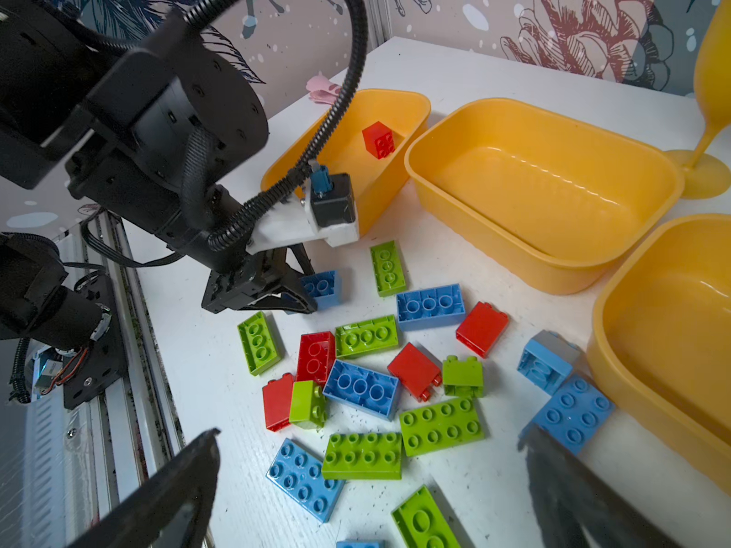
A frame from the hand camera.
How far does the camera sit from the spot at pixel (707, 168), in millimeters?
318mm
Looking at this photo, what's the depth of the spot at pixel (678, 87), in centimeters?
40.0cm
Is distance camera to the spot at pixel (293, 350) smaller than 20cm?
No
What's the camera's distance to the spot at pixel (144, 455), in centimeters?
32.4cm
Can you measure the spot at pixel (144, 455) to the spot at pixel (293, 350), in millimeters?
177mm
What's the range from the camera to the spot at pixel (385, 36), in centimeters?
75.8cm
